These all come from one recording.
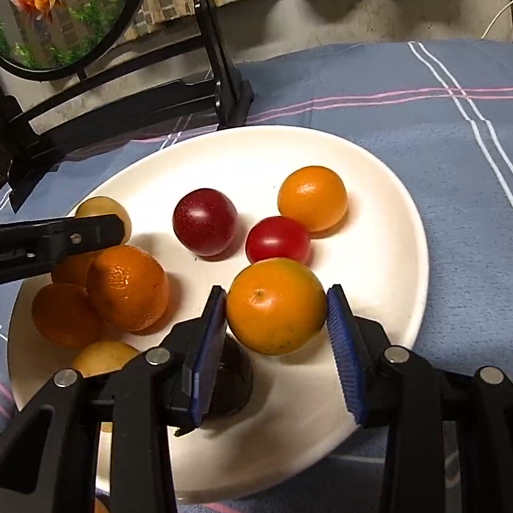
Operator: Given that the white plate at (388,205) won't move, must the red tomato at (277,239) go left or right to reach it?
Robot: right
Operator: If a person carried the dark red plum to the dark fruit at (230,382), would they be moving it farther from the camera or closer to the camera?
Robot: closer
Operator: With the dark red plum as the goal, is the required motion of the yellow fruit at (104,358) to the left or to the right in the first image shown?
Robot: right
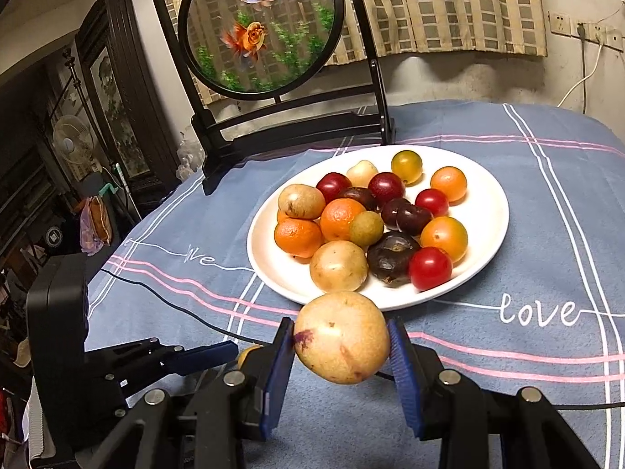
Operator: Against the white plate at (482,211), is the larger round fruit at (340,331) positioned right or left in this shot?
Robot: left
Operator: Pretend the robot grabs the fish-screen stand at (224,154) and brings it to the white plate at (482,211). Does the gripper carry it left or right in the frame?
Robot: right
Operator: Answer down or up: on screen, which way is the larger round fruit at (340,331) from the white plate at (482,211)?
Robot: down
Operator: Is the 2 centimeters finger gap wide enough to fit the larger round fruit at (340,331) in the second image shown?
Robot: no
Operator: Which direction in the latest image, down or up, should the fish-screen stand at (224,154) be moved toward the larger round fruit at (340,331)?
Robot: down
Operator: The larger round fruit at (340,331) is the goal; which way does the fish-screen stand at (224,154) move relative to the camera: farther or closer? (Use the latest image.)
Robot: closer
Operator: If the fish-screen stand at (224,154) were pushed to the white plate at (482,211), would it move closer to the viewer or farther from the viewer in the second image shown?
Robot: closer
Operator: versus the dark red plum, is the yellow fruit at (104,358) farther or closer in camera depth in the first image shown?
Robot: closer
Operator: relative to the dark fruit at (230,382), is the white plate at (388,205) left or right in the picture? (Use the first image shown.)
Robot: right
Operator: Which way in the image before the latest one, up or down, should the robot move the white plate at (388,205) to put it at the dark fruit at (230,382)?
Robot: down
